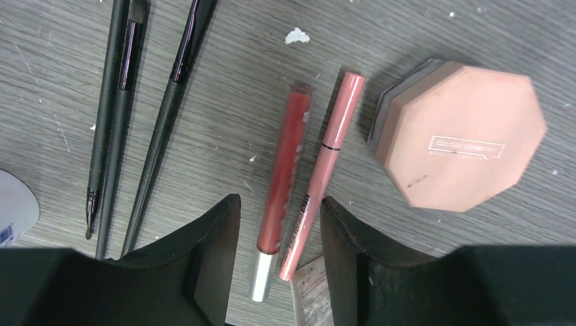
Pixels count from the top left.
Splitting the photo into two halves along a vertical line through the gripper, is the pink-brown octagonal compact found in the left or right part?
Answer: right
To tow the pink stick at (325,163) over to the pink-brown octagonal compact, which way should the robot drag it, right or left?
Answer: right
